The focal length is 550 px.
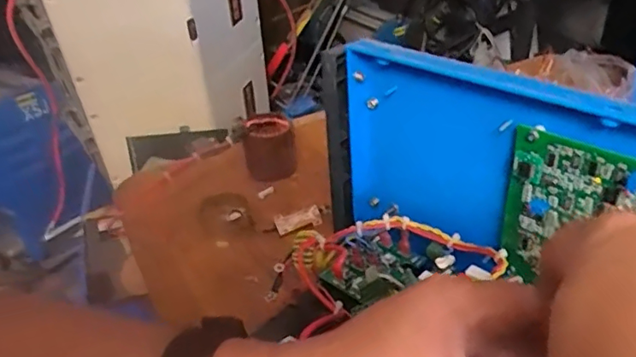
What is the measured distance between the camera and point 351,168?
49.9 cm

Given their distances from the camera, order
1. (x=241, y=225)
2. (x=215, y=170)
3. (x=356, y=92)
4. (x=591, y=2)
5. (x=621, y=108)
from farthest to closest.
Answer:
(x=591, y=2) → (x=215, y=170) → (x=241, y=225) → (x=356, y=92) → (x=621, y=108)

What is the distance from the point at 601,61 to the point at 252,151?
1.484ft

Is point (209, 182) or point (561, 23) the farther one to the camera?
point (561, 23)

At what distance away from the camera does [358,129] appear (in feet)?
1.547

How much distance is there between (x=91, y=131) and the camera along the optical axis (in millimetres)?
1590

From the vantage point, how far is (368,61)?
425mm

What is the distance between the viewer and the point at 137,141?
1487 millimetres

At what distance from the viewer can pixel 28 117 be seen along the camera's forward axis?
183.4 cm

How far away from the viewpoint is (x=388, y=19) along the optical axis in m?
2.386

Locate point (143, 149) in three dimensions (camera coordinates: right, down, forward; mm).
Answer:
(-480, -81, 1498)

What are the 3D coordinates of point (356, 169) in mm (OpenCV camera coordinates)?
(36, -8, 503)

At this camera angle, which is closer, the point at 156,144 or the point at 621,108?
the point at 621,108

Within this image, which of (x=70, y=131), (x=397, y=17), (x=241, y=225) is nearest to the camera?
(x=241, y=225)

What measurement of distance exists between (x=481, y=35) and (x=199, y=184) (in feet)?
4.236

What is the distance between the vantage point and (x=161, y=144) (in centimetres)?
148.9

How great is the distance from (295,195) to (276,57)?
1294 mm

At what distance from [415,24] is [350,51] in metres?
2.103

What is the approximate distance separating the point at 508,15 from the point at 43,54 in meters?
1.364

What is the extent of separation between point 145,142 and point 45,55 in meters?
0.433

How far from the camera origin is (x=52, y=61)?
5.434 feet

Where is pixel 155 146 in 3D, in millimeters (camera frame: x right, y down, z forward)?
(-446, -88, 1496)

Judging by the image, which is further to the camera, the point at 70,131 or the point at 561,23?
the point at 70,131
